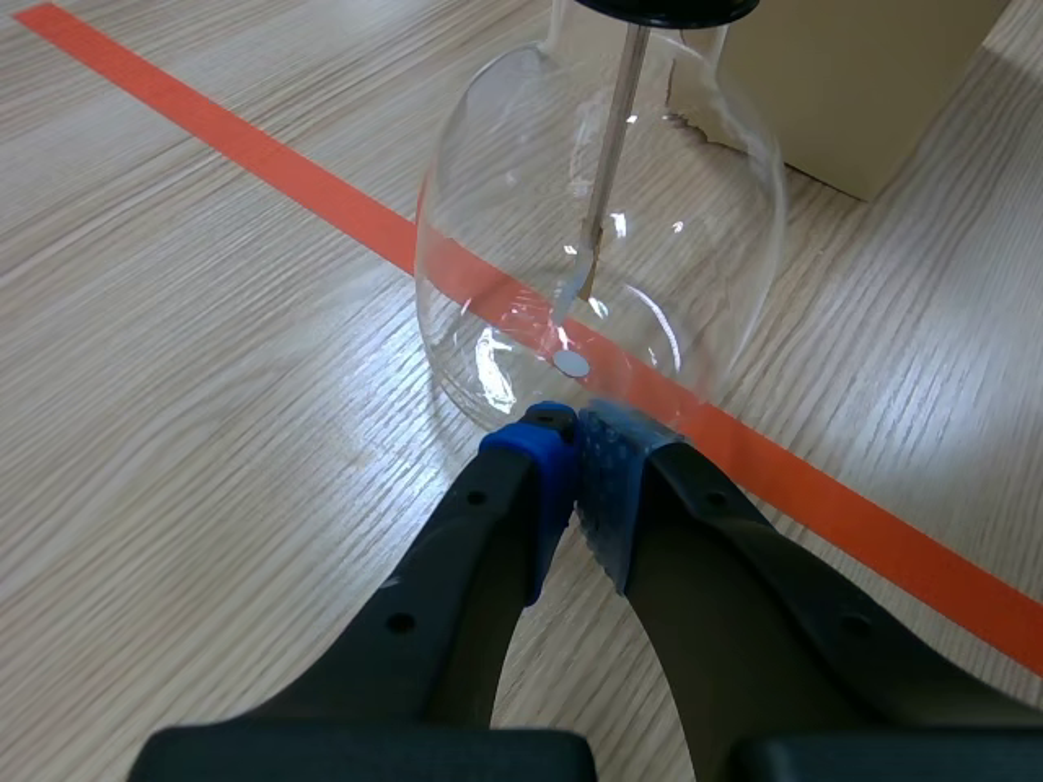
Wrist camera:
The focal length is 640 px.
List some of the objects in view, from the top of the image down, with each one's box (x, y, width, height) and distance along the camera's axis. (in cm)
- cardboard box: [668, 0, 341, 199]; 23.9 cm
- orange tape strip: [16, 3, 1027, 671]; 17.2 cm

